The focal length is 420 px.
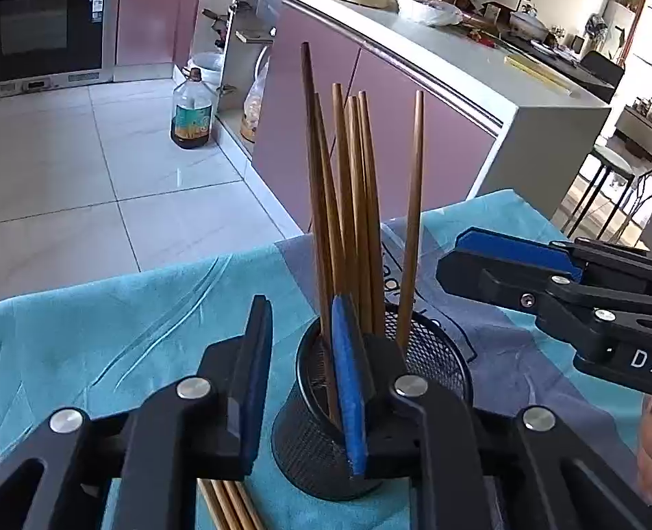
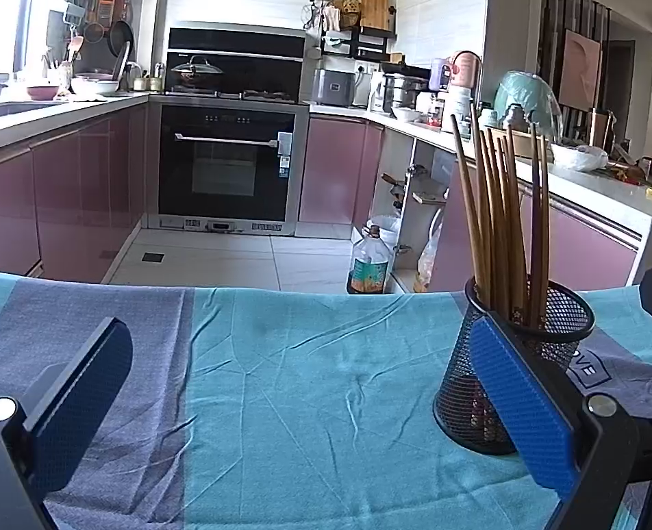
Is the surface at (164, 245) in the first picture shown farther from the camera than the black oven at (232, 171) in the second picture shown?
nope

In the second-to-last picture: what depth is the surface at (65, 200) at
49.6 inches

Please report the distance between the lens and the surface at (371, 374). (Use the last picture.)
12.5 inches

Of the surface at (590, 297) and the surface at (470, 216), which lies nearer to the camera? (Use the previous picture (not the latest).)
the surface at (590, 297)

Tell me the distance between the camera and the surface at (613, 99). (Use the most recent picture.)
126.9 inches

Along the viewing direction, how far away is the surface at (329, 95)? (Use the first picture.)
40.3 inches

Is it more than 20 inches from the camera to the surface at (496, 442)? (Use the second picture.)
nope

